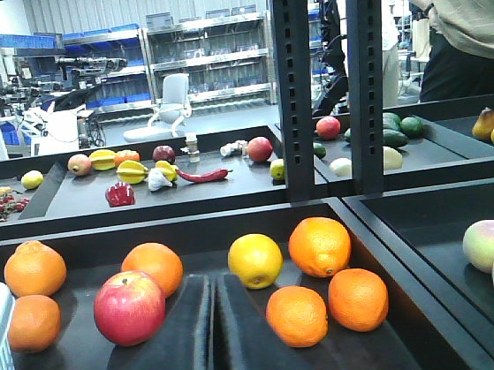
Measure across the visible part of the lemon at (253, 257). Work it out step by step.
Real span ≈ 8.4 cm
Edges: (235, 240), (275, 279)
Span in pixels = sqrt((275 - 235)^2 + (279 - 240)^2) = 56 px
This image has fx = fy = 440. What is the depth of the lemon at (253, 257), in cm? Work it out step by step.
Depth = focal length * real span / span in pixels = 440 * 8.4 / 56 = 66.0 cm
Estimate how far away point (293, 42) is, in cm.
74.1
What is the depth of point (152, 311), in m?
0.573
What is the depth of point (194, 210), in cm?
91.8
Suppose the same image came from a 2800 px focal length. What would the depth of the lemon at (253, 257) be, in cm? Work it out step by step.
Depth = focal length * real span / span in pixels = 2800 * 8.4 / 56 = 420.0 cm
